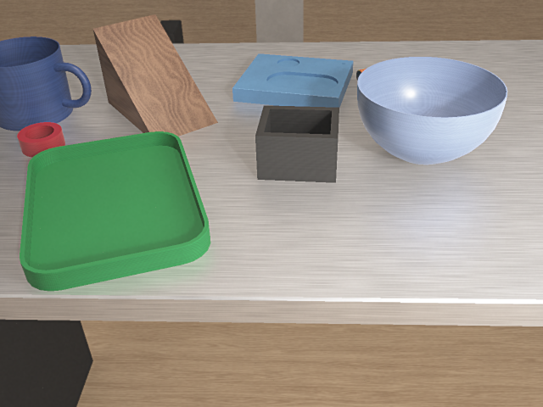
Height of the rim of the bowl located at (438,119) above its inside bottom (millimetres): 75
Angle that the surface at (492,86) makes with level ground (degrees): 86
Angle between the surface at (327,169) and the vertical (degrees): 0
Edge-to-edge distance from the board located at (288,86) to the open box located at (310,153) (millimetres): 93
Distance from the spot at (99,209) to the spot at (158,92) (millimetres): 198
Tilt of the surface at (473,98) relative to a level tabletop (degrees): 70
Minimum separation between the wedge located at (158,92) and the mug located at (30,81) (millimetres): 29
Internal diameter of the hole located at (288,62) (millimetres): 32
